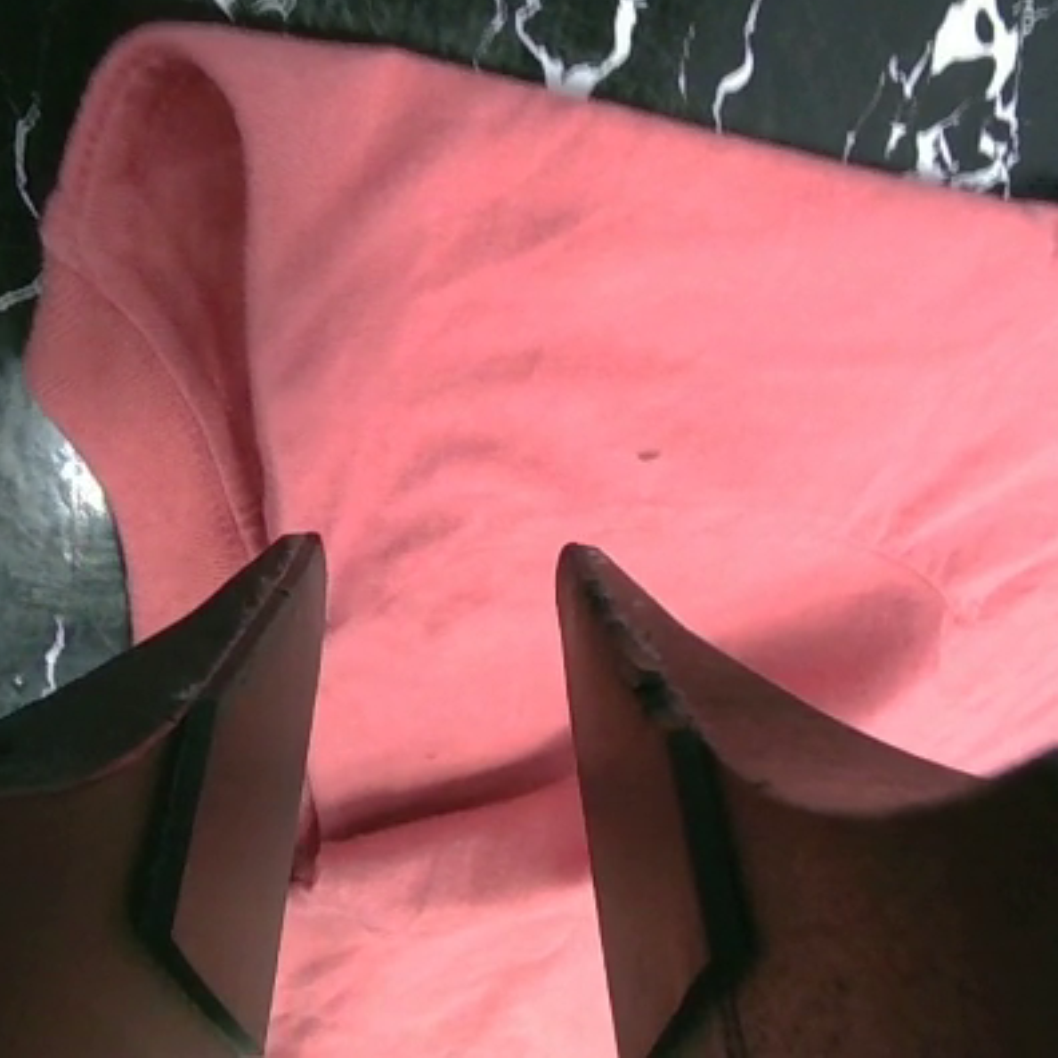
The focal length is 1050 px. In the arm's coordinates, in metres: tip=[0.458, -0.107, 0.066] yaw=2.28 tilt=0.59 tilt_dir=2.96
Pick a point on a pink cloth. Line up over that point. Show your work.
Pink cloth: at (939, 450)
Going straight down, the gripper lands at: (327, 429)
Gap right in the picture ≈ 0.171 m
Gap up in the picture ≈ -0.048 m
Picture right, in the arm's axes = (cos(yaw), sin(yaw)) = (cos(2.28), sin(2.28)) = (-0.651, 0.759)
Picture up, in the arm's axes = (-sin(yaw), cos(yaw)) = (-0.759, -0.651)
Move = gap right · picture right + gap up · picture up = 0.171 · (-0.651, 0.759) + (-0.048) · (-0.759, -0.651) = (-0.075, 0.161) m
New position = tip + move = (0.458, -0.107) + (-0.075, 0.161) = (0.383, 0.054) m
Distance to move = √((-0.075)² + 0.161²) = 0.178 m
Lined up already (within 0.02 m)? 0.178 ≥ 0.02, so no
